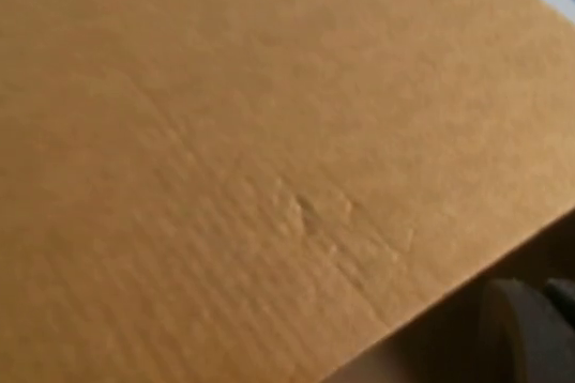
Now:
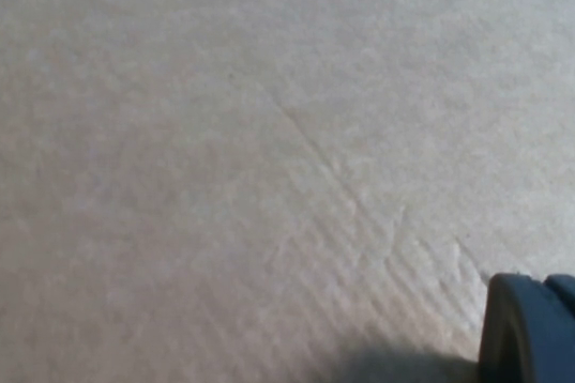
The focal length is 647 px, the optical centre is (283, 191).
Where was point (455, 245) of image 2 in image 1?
[278, 178]
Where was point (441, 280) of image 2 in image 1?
[259, 205]
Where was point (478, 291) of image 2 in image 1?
[292, 211]
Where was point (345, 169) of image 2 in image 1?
[189, 130]
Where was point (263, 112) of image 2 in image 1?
[123, 94]
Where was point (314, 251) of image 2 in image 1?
[151, 194]
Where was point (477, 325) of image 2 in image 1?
[285, 236]
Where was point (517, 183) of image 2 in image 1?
[348, 124]
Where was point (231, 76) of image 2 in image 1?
[99, 69]
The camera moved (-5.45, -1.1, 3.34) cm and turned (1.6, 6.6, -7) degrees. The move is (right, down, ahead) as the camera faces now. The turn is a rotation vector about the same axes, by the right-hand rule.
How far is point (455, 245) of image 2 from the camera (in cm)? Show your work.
Same point in image 1: (278, 178)
Lens distortion: small
Corrected for the turn = (278, 178) rotated by (-1.6, -6.6, 7) degrees = (204, 191)
Disparity in x = 204 − 455 = -251 px
Pixels from centre = 204 − 283 = -79 px
Depth = (focal length × move right − pixels from centre × move ahead) / disparity = (647 × (-5.45) − (-79) × 3.34) / (-251) = (-3526.15 − (-263.86)) / (-251) = -3262.29 / (-251) = 13.0 cm
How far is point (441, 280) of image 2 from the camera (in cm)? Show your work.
Same point in image 1: (259, 205)
Lens distortion: small
Corrected for the turn = (259, 205) rotated by (-1.6, -6.6, 7) degrees = (181, 216)
Disparity in x = 181 − 441 = -260 px
Pixels from centre = 181 − 283 = -102 px
Depth = (focal length × move right − pixels from centre × move ahead) / disparity = (647 × (-5.45) − (-102) × 3.34) / (-260) = (-3526.15 − (-340.68)) / (-260) = -3185.47 / (-260) = 12.3 cm
